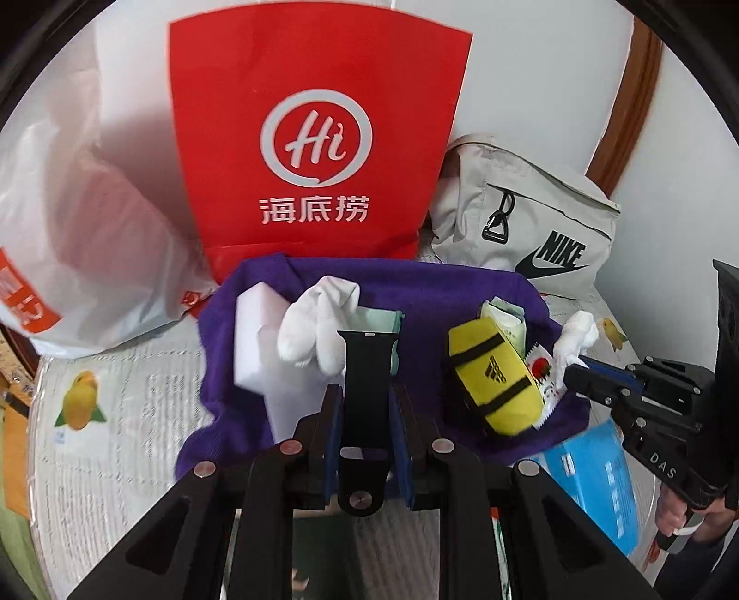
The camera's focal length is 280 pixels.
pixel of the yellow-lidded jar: not in this picture
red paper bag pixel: (319,138)
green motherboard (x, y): green motherboard not found
